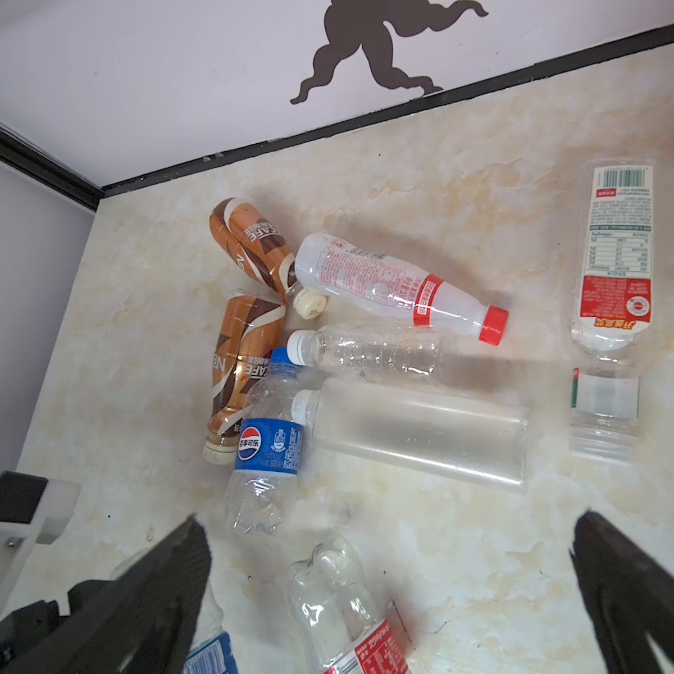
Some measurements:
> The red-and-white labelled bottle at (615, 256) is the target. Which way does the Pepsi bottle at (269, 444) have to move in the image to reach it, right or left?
right
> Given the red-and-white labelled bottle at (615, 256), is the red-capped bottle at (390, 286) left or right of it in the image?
left
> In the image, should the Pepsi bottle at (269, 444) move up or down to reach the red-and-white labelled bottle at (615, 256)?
up
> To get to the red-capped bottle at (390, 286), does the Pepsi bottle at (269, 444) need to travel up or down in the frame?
up
